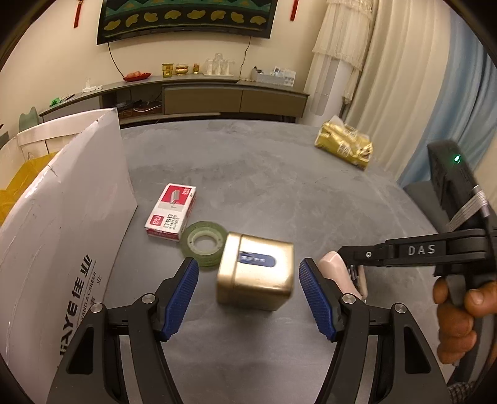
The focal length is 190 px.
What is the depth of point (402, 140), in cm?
107.3
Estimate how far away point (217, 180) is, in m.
0.26
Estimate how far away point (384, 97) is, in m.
1.10
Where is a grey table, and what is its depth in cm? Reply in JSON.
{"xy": [279, 186], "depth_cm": 27.1}
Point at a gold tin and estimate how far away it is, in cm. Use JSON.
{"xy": [256, 275], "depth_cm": 12.1}
